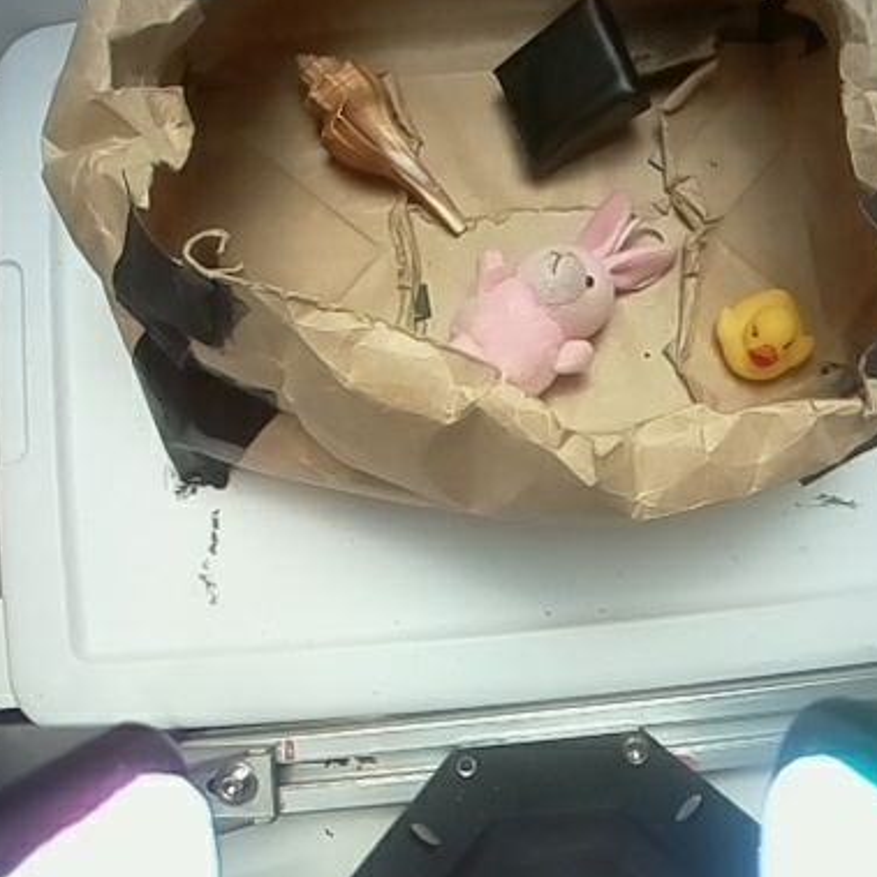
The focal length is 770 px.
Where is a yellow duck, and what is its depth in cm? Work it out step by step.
Pixel: (762, 338)
Edges: (745, 300), (781, 378)
Size in the image = √((781 − 745)² + (378 − 300)²) = 86 px
True size ≈ 3.2 cm
Depth = focal length × true size / size in the image = 770 × 3.2 / 86 = 28.7 cm
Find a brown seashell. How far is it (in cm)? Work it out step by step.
Pixel: (369, 133)
Edges: (344, 166), (406, 130)
Size in the image = √((406 − 344)² + (166 − 130)²) = 72 px
True size ≈ 2.8 cm
Depth = focal length × true size / size in the image = 770 × 2.8 / 72 = 29.9 cm
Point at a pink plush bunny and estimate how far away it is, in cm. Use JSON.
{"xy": [549, 306], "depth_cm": 27.1}
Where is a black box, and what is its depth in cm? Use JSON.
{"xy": [572, 79], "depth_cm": 27.5}
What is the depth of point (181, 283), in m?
0.191
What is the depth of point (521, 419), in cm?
18.4
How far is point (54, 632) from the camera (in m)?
0.297
